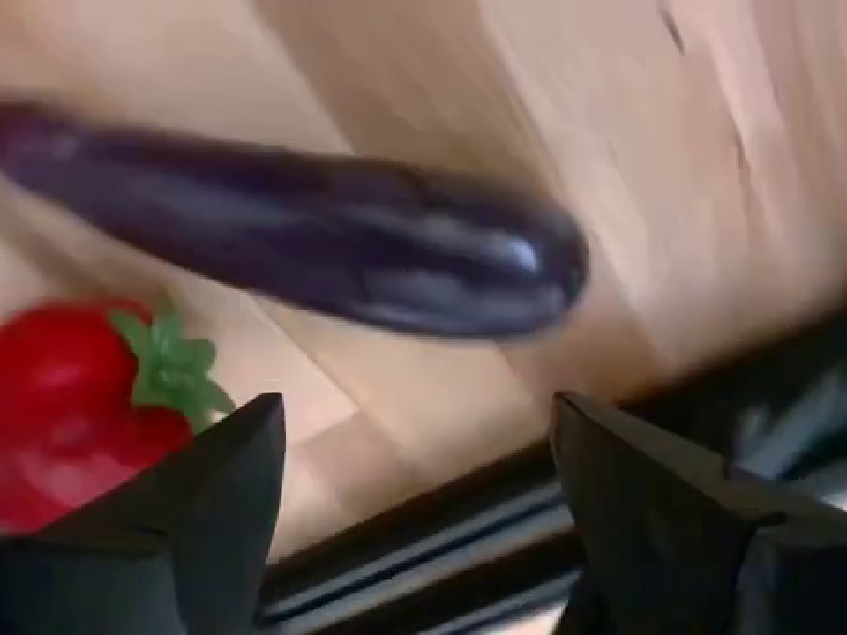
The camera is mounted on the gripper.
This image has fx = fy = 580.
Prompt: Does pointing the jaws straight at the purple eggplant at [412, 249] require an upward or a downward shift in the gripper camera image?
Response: up

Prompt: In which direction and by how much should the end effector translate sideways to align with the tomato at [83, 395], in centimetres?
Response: left: 8.2 cm

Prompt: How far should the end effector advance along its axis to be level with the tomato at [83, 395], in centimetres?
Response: 2.9 cm

